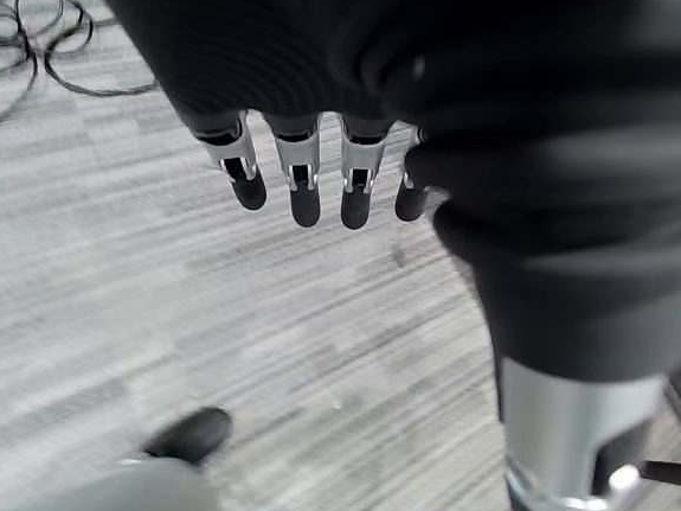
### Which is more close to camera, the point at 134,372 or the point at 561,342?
The point at 561,342

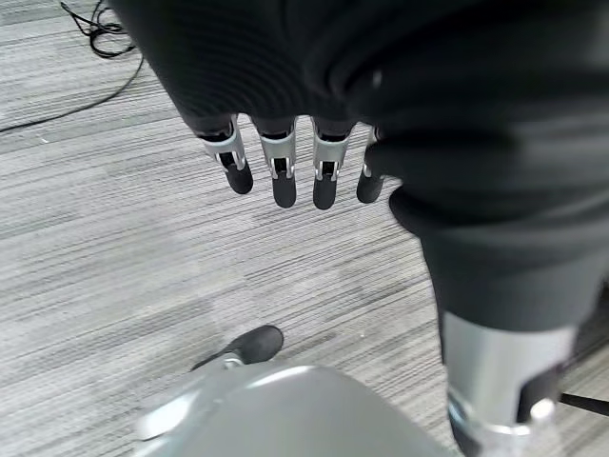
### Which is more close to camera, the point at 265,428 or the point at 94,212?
The point at 265,428

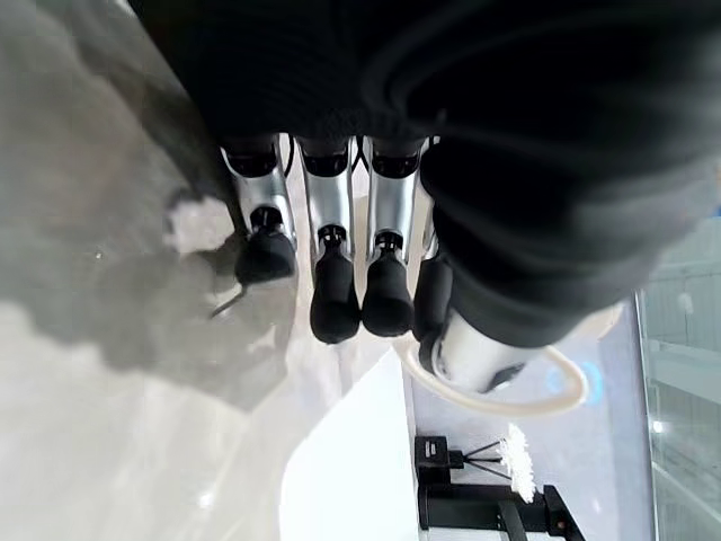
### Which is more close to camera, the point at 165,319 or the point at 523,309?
The point at 523,309

